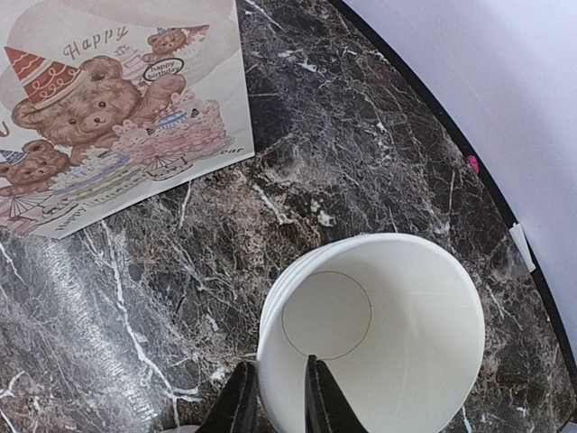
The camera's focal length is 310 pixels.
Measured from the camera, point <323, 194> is 27.0 cm away.
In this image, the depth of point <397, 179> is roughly 27.6 cm.
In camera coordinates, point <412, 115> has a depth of 29.0 cm.
